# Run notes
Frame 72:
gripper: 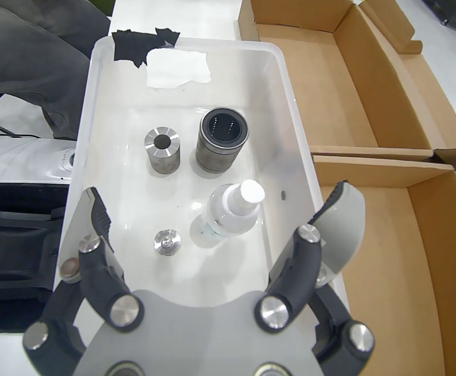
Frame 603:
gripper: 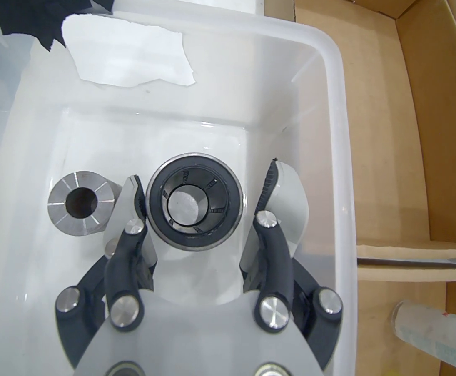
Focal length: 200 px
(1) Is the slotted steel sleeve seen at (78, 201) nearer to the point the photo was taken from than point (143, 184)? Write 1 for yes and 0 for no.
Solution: 1
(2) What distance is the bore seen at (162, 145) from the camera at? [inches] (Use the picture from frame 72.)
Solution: 8.4
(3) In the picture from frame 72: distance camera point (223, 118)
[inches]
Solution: 8.4
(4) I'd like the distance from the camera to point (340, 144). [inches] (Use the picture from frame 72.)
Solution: 12.3
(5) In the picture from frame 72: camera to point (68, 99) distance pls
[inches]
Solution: 15.8
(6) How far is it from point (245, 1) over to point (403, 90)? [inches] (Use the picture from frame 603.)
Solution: 8.8
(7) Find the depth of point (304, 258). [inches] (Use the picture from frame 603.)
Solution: 4.4
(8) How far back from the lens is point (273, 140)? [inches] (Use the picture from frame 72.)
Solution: 9.0
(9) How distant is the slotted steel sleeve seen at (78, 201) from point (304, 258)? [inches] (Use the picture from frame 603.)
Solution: 5.3
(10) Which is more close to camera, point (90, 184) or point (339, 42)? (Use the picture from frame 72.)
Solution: point (90, 184)
